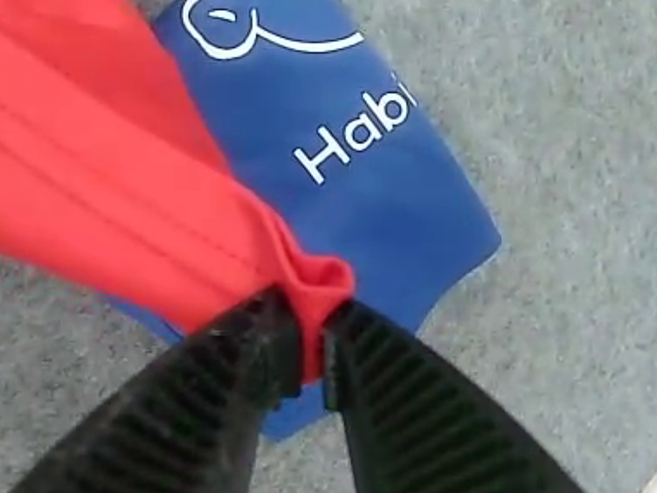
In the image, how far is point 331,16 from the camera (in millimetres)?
293

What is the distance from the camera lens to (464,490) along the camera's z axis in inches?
3.63

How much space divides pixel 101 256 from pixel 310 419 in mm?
184

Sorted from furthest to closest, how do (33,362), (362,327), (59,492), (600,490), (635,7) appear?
(600,490)
(635,7)
(33,362)
(362,327)
(59,492)

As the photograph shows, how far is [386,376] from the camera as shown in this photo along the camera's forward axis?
115 millimetres

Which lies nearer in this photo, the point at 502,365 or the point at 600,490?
the point at 502,365

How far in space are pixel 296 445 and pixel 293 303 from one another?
22.8cm

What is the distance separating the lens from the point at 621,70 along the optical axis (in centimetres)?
40.5

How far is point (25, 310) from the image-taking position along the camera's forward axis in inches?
11.32

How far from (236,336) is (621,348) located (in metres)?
0.383

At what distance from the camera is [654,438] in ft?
1.635

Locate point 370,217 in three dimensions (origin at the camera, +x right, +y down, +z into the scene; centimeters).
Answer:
(1.8, -1.2, 32.3)

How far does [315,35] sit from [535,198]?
16.2 cm

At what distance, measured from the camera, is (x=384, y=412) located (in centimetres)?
10.8

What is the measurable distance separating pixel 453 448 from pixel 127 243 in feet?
0.296

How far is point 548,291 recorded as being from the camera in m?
0.417

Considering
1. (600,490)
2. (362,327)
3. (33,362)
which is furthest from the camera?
(600,490)

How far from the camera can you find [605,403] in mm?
465

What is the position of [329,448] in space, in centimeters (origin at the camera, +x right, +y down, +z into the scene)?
(0.1, 9.3, 36.8)

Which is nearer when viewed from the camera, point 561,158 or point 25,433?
point 25,433

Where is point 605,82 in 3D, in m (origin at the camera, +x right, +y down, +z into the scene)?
(0.145, -0.086, 0.402)

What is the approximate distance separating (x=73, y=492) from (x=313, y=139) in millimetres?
228
